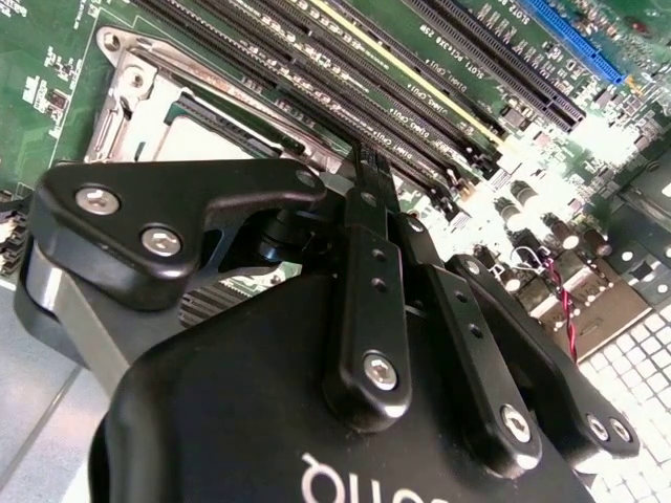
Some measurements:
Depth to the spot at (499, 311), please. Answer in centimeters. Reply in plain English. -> The estimated depth of the spot at (499, 311) from the camera is 11.3 cm.
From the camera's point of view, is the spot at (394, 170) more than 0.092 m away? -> Yes.
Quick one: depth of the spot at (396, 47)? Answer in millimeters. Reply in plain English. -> The z-distance from the camera to the spot at (396, 47) is 142 mm.
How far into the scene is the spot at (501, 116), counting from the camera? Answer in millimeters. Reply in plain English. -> The spot at (501, 116) is at a depth of 155 mm.
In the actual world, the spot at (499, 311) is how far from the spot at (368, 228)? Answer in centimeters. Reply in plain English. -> The straight-line distance between the spot at (499, 311) and the spot at (368, 228) is 4.2 cm.
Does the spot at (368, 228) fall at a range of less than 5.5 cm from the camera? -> No.
